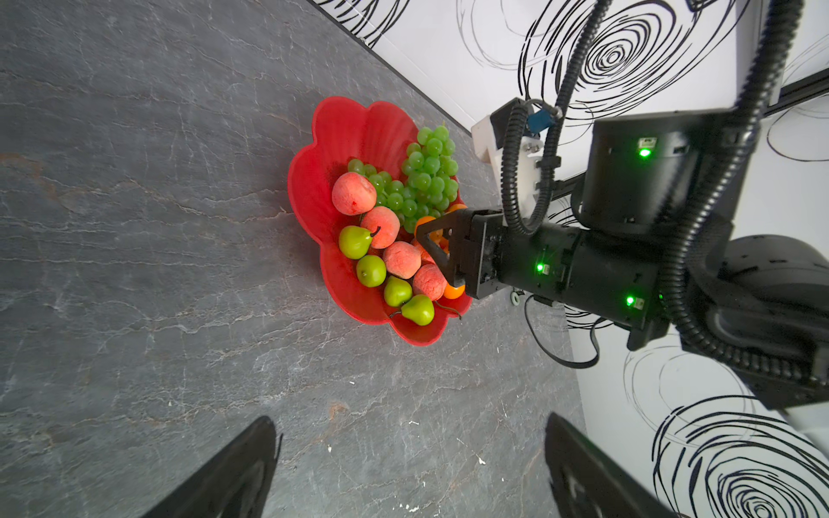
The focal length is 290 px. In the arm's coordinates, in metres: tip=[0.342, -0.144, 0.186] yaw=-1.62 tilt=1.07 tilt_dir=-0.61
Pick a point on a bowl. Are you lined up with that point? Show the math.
Bowl: pixel (354, 126)
Spot straight below the gripper: (244, 401)
Gap right in the picture ≈ 0.050 m
Gap up in the picture ≈ 0.251 m
Picture right, in the arm's axes = (cos(yaw), sin(yaw)) = (cos(-1.62), sin(-1.62)) = (-0.049, -0.999)
Picture up, in the arm's axes = (-sin(yaw), cos(yaw)) = (0.999, -0.049)
Move = gap right × picture right + gap up × picture up = 0.050 × (-0.049, -0.999) + 0.251 × (0.999, -0.049) = (0.248, -0.062) m
New position = tip + move = (0.342, -0.144) + (0.248, -0.062) = (0.590, -0.206) m
Length of the move = √(0.248² + (-0.062)²) = 0.256 m
Lined up (within 0.02 m)? 0.256 ≥ 0.02, so no
